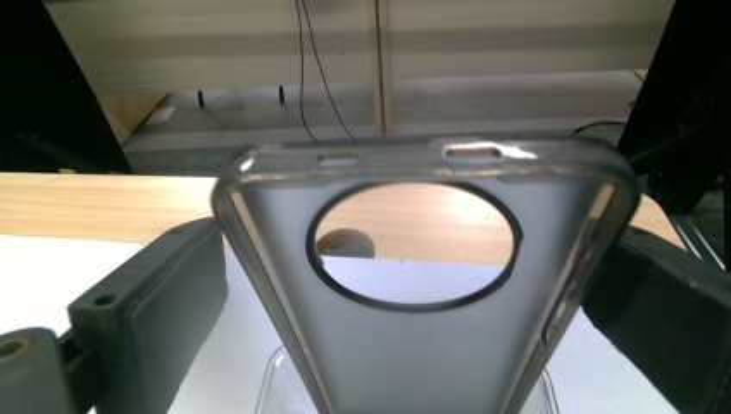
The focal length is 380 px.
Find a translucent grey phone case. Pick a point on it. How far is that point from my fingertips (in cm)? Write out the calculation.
Where the fingertips would meet: pixel (394, 227), depth ≈ 11.2 cm
Translucent grey phone case: pixel (450, 356), depth ≈ 12.5 cm
Ahead = object depth − fingertip depth = 12.5 − 11.2 = 1.3 cm
Right of the fingertips ≈ 2.0 cm
Down from the fingertips ≈ 4.4 cm
Straight-line distance = √(ahead² + right² + down²) = √(1.3² + 2.0² + 4.4²) = 5.0 cm
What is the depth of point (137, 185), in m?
0.375
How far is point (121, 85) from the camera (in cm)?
142.2
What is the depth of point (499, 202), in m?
0.070
